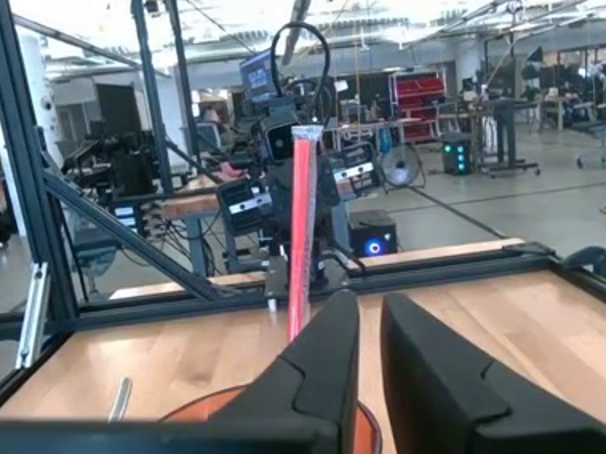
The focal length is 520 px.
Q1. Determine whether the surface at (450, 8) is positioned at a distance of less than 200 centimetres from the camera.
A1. No.

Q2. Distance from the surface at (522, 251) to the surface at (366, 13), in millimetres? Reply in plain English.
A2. A string stretched from the surface at (366, 13) to the surface at (522, 251) would measure 4458 millimetres.

